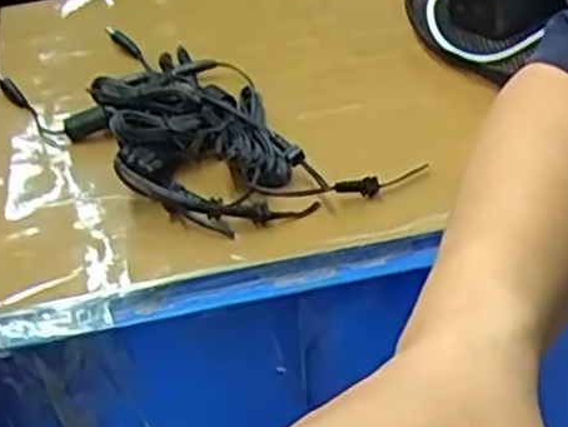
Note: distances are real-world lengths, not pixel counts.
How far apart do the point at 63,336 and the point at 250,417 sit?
13.1 cm

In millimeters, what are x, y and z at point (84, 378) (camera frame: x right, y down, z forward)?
(-101, 84, 419)

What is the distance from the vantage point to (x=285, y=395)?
467 millimetres

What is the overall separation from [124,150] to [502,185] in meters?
0.210

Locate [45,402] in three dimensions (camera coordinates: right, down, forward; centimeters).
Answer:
(-12.3, 9.8, 42.7)

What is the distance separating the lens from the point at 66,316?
396 mm

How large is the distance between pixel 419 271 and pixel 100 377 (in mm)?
171

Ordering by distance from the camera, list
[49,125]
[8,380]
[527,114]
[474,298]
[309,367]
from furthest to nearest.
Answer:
1. [49,125]
2. [309,367]
3. [8,380]
4. [527,114]
5. [474,298]

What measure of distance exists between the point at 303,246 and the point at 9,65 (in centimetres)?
35.4

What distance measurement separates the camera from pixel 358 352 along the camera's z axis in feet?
1.506

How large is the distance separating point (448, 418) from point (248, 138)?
0.275m

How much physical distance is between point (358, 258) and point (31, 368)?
0.554 ft

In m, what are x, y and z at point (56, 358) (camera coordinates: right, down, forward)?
(-0.110, 0.071, 0.402)

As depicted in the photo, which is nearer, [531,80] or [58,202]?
[531,80]

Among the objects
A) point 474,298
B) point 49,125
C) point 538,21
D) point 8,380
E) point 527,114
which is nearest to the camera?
point 474,298

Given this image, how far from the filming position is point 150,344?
0.414 meters

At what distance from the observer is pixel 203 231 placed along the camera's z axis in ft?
1.406

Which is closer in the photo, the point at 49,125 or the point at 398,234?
the point at 398,234

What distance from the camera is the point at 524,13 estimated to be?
0.601 m

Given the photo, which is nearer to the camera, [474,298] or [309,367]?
[474,298]

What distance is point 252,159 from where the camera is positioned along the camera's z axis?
1.472ft

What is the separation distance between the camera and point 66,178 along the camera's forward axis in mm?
495

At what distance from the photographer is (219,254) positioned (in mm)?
415
